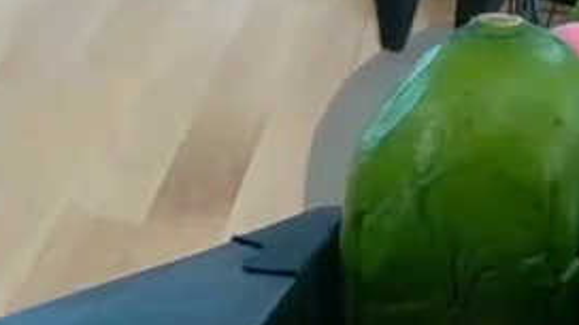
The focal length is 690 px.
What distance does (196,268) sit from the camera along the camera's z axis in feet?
0.24

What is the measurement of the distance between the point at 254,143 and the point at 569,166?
41.1 centimetres

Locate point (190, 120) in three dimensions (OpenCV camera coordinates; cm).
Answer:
(-6.7, -3.0, 49.5)

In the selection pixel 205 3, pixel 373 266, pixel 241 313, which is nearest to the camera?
pixel 241 313

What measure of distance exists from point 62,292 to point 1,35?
8.45 inches

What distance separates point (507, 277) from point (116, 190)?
400 mm

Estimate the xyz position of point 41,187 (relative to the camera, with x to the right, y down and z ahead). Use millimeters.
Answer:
(-152, 15, 457)

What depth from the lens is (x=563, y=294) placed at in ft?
0.28

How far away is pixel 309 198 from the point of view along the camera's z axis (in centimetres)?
46.3

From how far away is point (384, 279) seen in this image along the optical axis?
8.6 cm

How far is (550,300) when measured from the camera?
0.09 meters

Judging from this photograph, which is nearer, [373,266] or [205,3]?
[373,266]

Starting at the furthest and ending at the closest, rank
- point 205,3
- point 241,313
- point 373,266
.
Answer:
point 205,3
point 373,266
point 241,313

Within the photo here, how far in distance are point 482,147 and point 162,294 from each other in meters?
0.04

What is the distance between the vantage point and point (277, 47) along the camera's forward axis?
0.54m

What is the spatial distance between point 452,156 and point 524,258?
1.6 cm

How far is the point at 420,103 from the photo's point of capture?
8.4 centimetres

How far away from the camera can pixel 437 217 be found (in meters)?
0.08

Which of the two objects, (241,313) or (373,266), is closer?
(241,313)

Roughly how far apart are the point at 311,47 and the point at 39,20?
0.20 meters

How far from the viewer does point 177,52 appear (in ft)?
1.74

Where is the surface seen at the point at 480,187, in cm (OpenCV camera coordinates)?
(2.3, 0.3, 8.1)
